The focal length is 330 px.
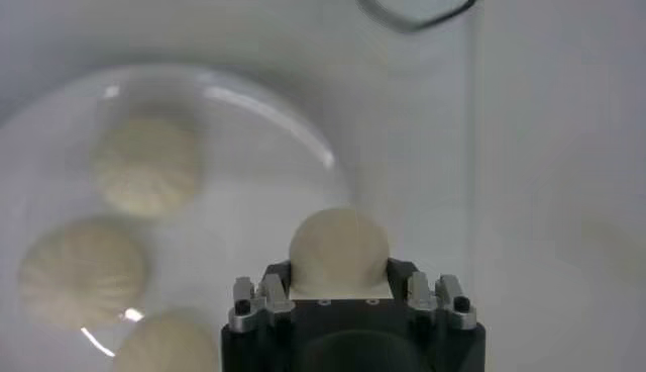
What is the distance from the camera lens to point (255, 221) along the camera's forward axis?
1.029 feet

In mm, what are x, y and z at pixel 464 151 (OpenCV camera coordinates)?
(167, -49, 398)

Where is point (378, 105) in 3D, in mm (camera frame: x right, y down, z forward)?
(57, -94, 360)

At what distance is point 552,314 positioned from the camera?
439 mm

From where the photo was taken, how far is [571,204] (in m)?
0.450

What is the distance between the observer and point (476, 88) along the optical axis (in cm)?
40.2

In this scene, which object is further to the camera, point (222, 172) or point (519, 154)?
point (519, 154)

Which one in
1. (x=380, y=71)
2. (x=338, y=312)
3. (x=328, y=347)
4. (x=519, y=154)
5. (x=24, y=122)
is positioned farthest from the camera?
(x=519, y=154)

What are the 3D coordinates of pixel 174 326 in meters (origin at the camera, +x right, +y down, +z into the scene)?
(-0.133, 0.117, 0.290)

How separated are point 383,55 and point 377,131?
8.5cm

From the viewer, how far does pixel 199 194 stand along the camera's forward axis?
29.8 centimetres

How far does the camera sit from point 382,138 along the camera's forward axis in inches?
14.25

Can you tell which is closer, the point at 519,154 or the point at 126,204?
the point at 126,204

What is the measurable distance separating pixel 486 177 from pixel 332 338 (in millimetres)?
341

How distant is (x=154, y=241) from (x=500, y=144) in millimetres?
400

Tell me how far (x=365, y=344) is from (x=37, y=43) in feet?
1.088

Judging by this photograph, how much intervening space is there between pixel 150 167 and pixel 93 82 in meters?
0.076

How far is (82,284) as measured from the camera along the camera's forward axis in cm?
25.3

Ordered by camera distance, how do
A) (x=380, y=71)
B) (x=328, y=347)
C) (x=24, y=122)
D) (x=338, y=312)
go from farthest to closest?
(x=380, y=71) → (x=24, y=122) → (x=338, y=312) → (x=328, y=347)

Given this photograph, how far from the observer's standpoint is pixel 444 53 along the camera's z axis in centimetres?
38.7

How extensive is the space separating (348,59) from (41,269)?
327 millimetres

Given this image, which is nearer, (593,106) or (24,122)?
(24,122)

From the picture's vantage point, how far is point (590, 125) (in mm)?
460
